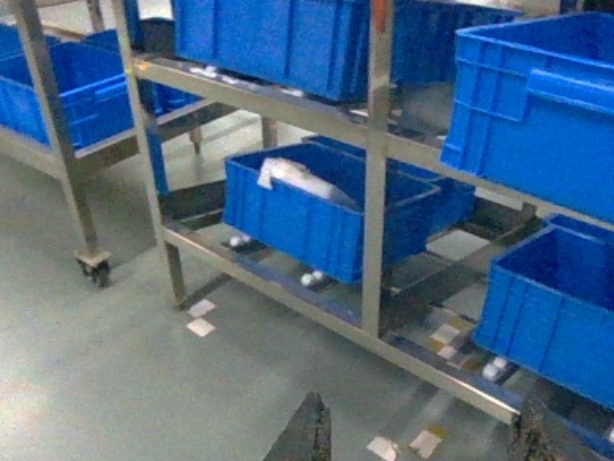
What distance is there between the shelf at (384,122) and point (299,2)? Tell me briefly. approx 28 cm
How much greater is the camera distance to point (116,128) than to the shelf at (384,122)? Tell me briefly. Close to 77 cm.
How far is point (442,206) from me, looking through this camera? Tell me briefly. It's 161 cm away.
